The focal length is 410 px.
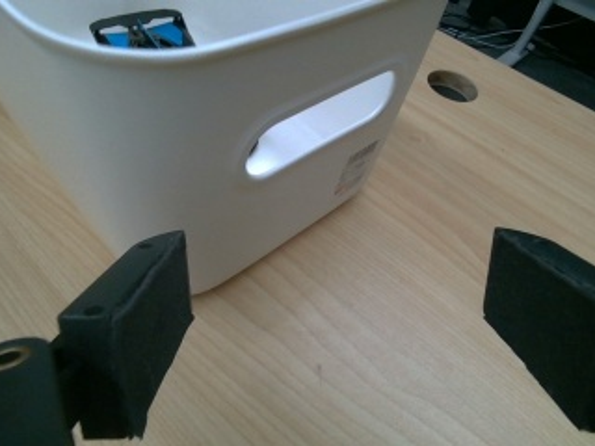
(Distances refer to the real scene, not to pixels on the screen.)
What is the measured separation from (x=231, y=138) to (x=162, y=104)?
2.7 cm

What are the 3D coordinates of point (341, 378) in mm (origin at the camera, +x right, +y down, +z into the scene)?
(23, 80, 206)

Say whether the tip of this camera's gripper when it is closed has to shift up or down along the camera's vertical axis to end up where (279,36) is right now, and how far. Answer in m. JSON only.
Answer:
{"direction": "up", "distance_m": 0.057}

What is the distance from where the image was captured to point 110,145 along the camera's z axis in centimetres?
12.2

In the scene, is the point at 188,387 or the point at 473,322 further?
the point at 473,322

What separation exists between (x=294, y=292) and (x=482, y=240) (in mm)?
136

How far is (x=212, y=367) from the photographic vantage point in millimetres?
201

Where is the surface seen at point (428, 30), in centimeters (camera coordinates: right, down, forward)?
(5.5, -8.1, 16.8)

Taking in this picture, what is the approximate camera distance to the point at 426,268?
0.825 feet

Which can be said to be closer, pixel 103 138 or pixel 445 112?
pixel 103 138

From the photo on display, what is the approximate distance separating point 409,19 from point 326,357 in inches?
6.37

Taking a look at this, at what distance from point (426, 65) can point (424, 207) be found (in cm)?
18.0

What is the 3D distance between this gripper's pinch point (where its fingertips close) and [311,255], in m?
0.134

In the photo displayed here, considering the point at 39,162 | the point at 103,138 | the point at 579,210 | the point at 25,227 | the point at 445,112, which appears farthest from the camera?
the point at 445,112

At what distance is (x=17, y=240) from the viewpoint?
0.227m

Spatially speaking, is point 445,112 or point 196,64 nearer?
point 196,64

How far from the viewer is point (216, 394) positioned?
0.194m

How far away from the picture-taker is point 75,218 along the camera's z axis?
0.786ft

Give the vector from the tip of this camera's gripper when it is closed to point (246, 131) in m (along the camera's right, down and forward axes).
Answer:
(-0.027, -0.036, 0.018)

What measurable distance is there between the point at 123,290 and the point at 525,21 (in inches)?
88.40

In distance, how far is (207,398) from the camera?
193mm

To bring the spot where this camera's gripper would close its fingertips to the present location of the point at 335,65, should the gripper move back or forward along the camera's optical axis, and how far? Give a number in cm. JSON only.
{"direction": "forward", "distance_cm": 2.6}

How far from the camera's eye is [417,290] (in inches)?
9.50

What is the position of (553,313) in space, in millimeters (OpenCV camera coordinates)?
(47, 16, 73)

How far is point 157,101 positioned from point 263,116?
3.5cm

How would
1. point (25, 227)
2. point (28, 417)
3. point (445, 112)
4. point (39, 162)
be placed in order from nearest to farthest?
point (28, 417)
point (25, 227)
point (39, 162)
point (445, 112)

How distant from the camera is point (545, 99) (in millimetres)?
382
